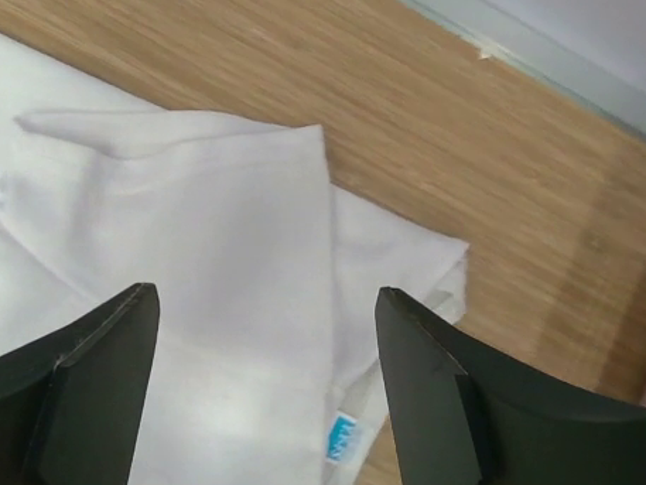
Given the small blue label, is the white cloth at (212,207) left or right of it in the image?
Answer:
Left
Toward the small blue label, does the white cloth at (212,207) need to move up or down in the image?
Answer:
Down
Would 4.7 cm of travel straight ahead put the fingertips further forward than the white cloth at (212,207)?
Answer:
No
